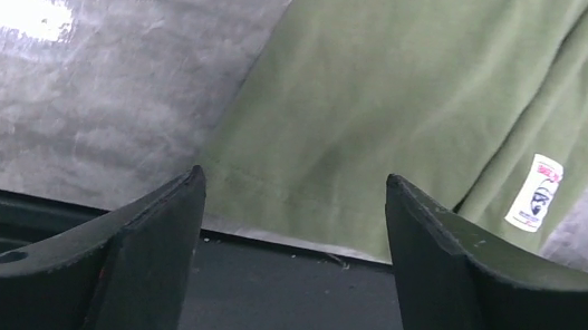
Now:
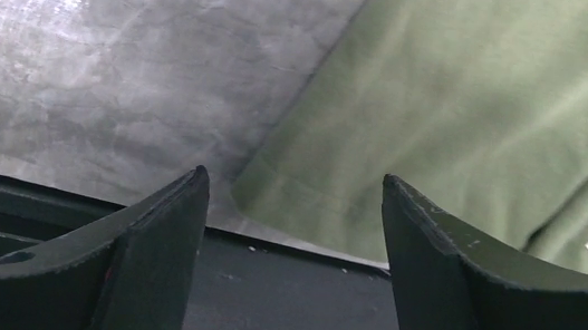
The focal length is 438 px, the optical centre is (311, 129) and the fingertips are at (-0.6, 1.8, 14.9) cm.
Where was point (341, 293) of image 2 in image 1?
[292, 278]
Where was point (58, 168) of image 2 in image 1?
[26, 175]
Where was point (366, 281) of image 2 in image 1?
[314, 265]
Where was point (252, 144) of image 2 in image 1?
[197, 143]
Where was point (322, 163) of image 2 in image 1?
[260, 155]
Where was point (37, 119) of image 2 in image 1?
[5, 132]
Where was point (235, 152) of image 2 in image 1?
[184, 151]
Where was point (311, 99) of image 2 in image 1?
[244, 101]
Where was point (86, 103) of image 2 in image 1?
[49, 115]
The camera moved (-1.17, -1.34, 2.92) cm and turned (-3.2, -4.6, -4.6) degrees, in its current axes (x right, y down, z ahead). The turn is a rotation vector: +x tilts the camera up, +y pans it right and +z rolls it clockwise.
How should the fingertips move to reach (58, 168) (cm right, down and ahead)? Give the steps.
In image 1: (26, 175)
Lens distortion: small
Corrected for the turn = (26, 175) rotated by (3.2, 4.6, 4.6) degrees = (73, 128)
Disparity in y = 128 - 168 = -40 px
Pixels from centre = 128 - 129 = -1 px
Depth = (focal length * move down - pixels from centre * move ahead) / disparity = (438 * (-1.34) - (-1) * 2.92) / (-40) = (-586.92 - (-2.92)) / (-40) = -584 / (-40) = 14.6 cm
Right of the camera = (x - centre x) * depth / focal length = (58 - 311) * 14.6 / 438 = -8.4 cm
Down from the camera = (y - centre y) * depth / focal length = (168 - 129) * 14.6 / 438 = 1.3 cm
From the fingertips = (right, down, depth) - fingertips = (-8.4, 1.3, 14.6) - (-0.6, 1.8, 14.9) = (-7.8, -0.5, -0.3) cm
Would closing now pinch that exact spot? no
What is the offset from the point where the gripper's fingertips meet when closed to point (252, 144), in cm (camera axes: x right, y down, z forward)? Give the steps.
In image 1: (197, 143)
Lens distortion: small
Corrected for the turn = (197, 143) rotated by (3.2, 4.6, 4.6) degrees = (234, 111)
Disparity in y = 111 - 144 = -33 px
Pixels from centre = 111 - 129 = -18 px
Depth = (focal length * move down - pixels from centre * move ahead) / disparity = (438 * (-1.34) - (-18) * 2.92) / (-33) = (-586.92 - (-52.56)) / (-33) = -534.36 / (-33) = 16.2 cm
Right of the camera = (x - centre x) * depth / focal length = (252 - 311) * 16.2 / 438 = -2.2 cm
Down from the camera = (y - centre y) * depth / focal length = (144 - 129) * 16.2 / 438 = 0.6 cm
From the fingertips = (right, down, depth) - fingertips = (-2.2, 0.6, 16.2) - (-0.6, 1.8, 14.9) = (-1.6, -1.2, 1.3) cm
Would closing now pinch that exact spot? no
